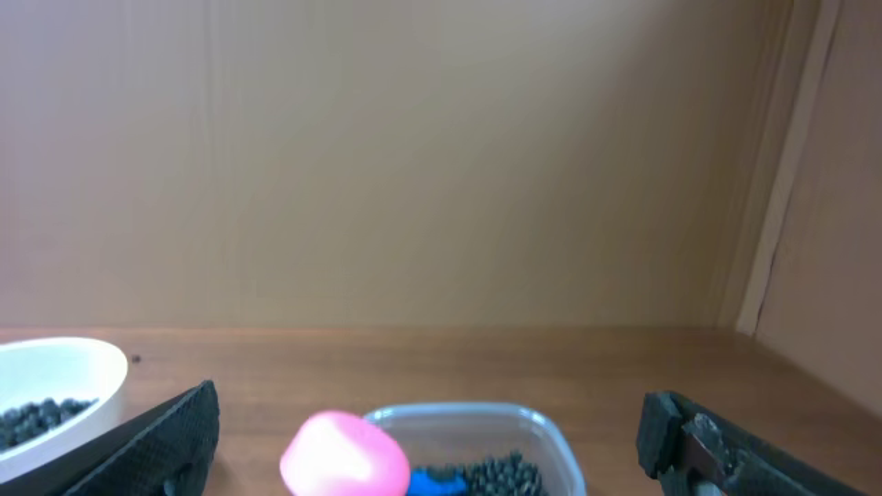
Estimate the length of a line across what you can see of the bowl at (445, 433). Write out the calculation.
Real size ≈ 15.5 cm
Edge pixels: (365, 415), (573, 457)
Size in pixels = √((573 − 365)² + (457 − 415)²) = 212 px
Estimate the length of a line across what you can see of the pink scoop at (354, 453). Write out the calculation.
Real size ≈ 6.5 cm
Edge pixels: (284, 453), (403, 453)
Size in pixels = 403 − 284 = 119 px
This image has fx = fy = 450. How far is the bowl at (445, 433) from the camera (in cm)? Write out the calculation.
Distance from the camera = focal length × real size ÷ size in pixels = 450 × 15.5 ÷ 212 = 32.9 cm
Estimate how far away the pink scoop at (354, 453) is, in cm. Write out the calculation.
Distance from the camera = focal length × real size ÷ size in pixels = 450 × 6.5 ÷ 119 = 24.6 cm
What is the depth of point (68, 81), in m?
0.538
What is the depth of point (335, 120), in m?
0.573
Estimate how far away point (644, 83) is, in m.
0.587
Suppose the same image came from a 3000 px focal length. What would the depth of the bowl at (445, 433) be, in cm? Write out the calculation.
Distance from the camera = focal length × real size ÷ size in pixels = 3000 × 15.5 ÷ 212 = 219.3 cm
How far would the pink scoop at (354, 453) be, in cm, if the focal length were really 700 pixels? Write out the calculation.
Distance from the camera = focal length × real size ÷ size in pixels = 700 × 6.5 ÷ 119 = 38.2 cm
